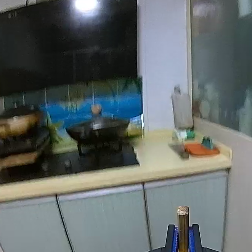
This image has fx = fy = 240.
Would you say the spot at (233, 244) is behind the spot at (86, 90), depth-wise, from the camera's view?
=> no
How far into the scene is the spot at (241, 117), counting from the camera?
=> 86.0 centimeters
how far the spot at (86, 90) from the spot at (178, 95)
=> 54.0 centimeters
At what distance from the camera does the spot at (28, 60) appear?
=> 119.3 centimeters
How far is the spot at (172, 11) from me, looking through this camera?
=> 134.9 centimeters
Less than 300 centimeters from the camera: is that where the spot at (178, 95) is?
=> yes
